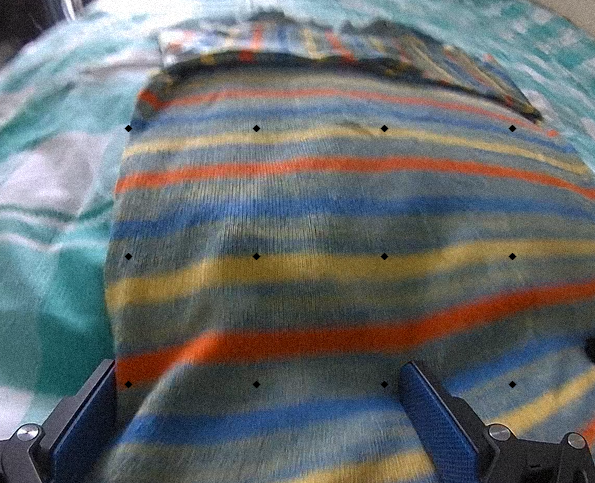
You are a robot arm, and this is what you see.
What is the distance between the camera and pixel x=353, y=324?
107mm
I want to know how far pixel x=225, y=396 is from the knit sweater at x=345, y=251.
68mm
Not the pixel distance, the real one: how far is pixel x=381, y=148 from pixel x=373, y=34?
292mm
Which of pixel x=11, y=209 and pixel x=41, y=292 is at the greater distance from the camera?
pixel x=11, y=209
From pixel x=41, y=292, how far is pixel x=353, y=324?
118mm
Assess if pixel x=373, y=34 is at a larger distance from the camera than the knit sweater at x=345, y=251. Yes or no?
yes
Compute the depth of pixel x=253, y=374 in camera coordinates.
91mm
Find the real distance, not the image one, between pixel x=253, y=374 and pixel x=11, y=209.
162mm
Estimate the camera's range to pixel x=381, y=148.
162mm
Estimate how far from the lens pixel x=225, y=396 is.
85mm
